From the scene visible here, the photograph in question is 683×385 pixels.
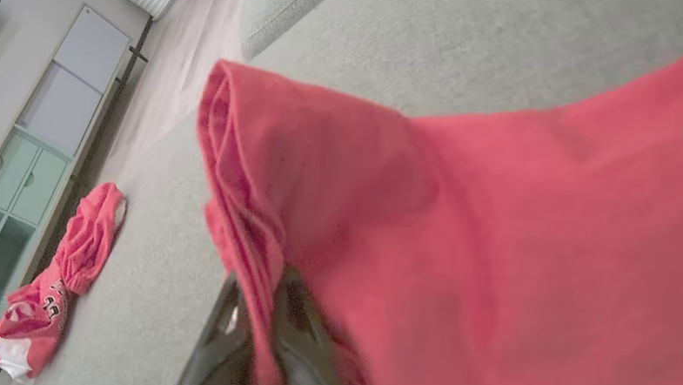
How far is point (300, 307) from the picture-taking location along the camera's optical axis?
0.088 m

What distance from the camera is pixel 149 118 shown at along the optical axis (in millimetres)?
2090

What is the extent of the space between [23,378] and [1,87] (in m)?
2.618

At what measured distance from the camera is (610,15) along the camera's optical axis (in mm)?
164

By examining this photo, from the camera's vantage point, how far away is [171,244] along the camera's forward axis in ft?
0.996

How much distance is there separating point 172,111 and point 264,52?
1.614 meters

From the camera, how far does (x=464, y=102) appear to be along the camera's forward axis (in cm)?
18.5

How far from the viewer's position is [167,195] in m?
0.366

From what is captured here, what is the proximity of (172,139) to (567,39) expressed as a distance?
38.5 centimetres

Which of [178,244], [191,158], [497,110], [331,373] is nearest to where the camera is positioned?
[331,373]

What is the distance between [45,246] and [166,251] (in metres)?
2.093

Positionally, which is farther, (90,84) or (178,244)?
(90,84)

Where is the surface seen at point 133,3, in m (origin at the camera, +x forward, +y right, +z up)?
(3.270, -1.611, 1.479)

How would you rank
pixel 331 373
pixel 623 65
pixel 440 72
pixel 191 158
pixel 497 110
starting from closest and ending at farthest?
pixel 331 373 → pixel 623 65 → pixel 497 110 → pixel 440 72 → pixel 191 158

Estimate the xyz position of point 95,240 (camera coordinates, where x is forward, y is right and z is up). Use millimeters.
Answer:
(404, -253, -48)

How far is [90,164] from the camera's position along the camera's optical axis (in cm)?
254.6

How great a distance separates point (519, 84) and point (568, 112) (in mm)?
33

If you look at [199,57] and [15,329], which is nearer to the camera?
[15,329]

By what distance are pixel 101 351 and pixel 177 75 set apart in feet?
6.619

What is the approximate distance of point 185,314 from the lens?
0.805 feet

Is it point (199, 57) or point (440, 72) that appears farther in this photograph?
point (199, 57)

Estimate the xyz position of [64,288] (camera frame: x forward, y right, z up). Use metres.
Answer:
(0.408, -0.296, -0.101)

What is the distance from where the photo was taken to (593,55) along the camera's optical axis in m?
0.159
